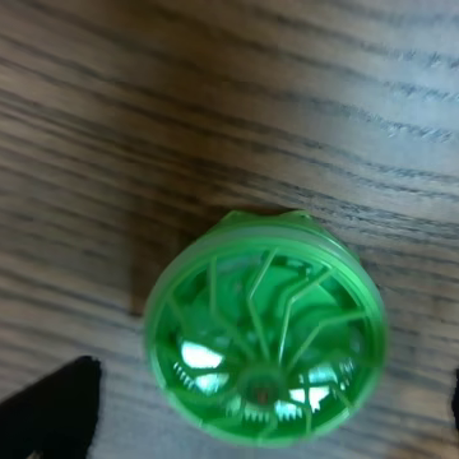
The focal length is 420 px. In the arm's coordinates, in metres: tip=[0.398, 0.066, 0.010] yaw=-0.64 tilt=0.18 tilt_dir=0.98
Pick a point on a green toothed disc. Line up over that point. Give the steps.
Green toothed disc: at (265, 325)
Spot straight below the gripper: (275, 377)
Gap right in the picture ≈ -0.003 m
Gap up in the picture ≈ 0.017 m
Picture right, in the arm's axes = (cos(yaw), sin(yaw)) = (cos(-0.64), sin(-0.64)) = (0.802, -0.597)
Picture up, in the arm's axes = (-sin(yaw), cos(yaw)) = (0.597, 0.802)
Move = gap right · picture right + gap up · picture up = -0.003 · (0.802, -0.597) + 0.017 · (0.597, 0.802) = (0.008, 0.015) m
New position = tip + move = (0.398, 0.066) + (0.008, 0.015) = (0.406, 0.081) m
Length of the move = √(0.008² + 0.015²) = 0.017 m
Lined up before the move (within 0.02 m)? 0.017 < 0.02, so yes
